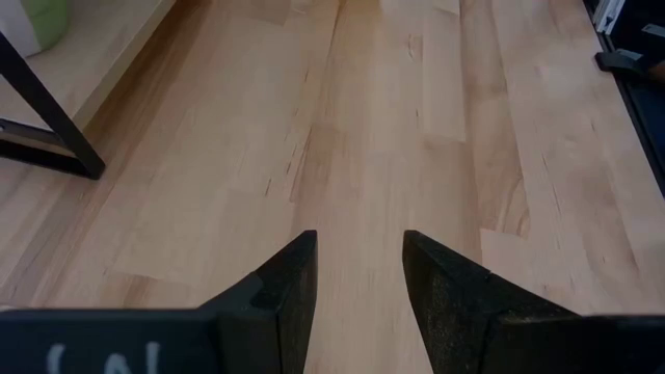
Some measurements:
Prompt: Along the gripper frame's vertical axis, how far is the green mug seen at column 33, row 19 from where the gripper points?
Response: A correction of 80 millimeters up.

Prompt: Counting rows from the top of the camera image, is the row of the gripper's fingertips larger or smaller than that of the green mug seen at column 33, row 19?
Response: The row number is larger for the gripper's fingertips.

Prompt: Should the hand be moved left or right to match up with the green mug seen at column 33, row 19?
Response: It's left for the green mug seen at column 33, row 19.

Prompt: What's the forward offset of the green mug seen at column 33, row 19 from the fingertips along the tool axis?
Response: 98 millimeters in the pointing direction.

